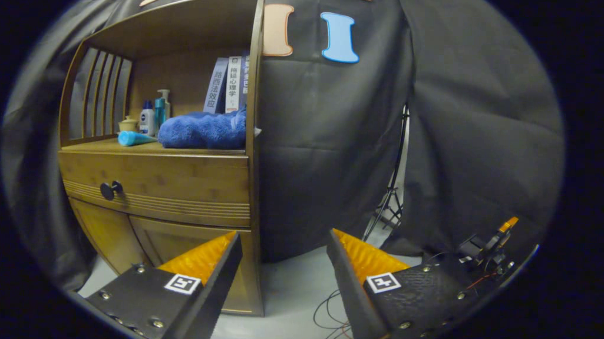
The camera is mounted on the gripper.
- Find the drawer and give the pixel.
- column 157, row 185
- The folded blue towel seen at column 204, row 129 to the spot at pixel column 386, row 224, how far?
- 131.0 cm
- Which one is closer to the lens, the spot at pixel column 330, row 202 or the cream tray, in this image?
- Can't see any cream tray
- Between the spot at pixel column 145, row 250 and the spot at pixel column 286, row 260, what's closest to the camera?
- The spot at pixel column 145, row 250
